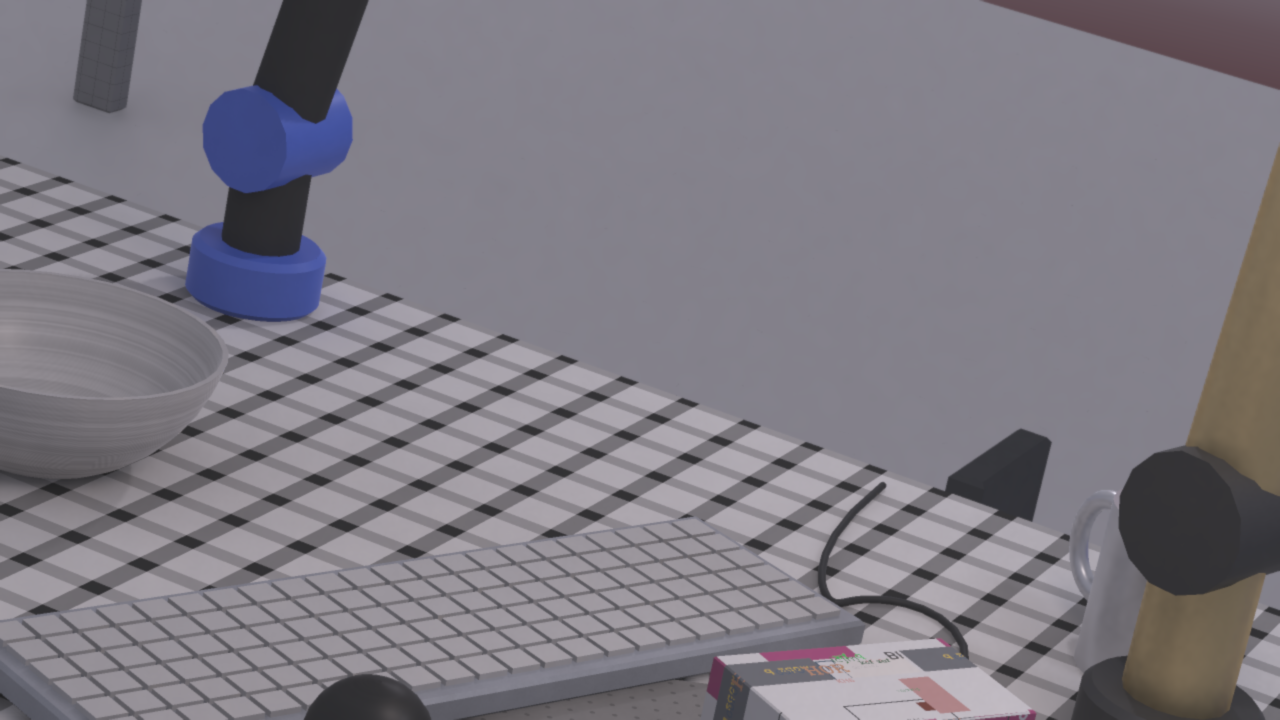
### Tell me the distance between the keyboard seen at (426, 630) and the spot at (275, 190). I need it in m. Leave out the unit.
0.45

### Is it the spot at (631, 672) or the spot at (275, 190) that's closer to the camera?
spot at (631, 672)

### Estimate depth: the keyboard seen at (426, 630). I need it in m. Leave out the unit.
1.65

### Quick check: how far is the spot at (502, 254) from the spot at (12, 353) in m? Leave out the unit.
2.66

### How far would I have to move to get from the spot at (1145, 533) to the spot at (1186, 689) in a straight line in m? Leave out the unit.
0.08

### What's the range from the camera to the spot at (12, 353) in m? Leave out the unit.
1.86

### Which of the spot at (571, 310) or the spot at (1186, 689) is the shorter distance from the camera?
spot at (1186, 689)

### Tell me how far into the scene the spot at (502, 254) sits, measured from the camera. I need it in m. Leave out the unit.
4.51

